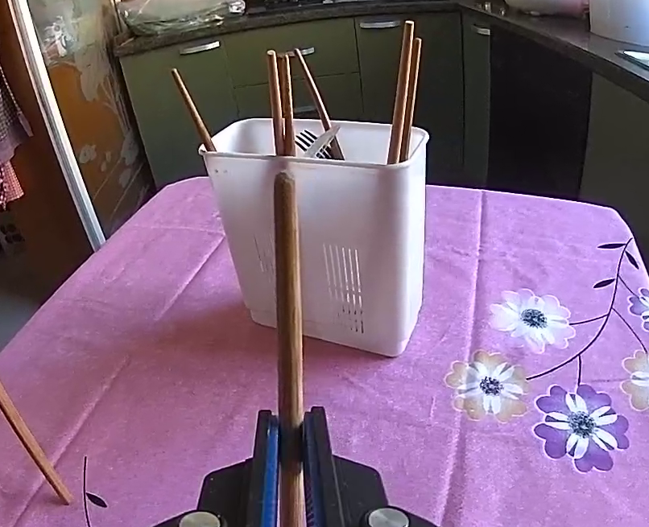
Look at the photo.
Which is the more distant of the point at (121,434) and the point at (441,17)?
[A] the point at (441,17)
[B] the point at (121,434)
A
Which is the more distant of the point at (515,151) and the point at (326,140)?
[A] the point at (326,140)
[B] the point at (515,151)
B
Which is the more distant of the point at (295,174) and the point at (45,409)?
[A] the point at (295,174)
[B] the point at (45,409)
B
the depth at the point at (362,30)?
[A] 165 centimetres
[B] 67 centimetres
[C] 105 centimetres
A
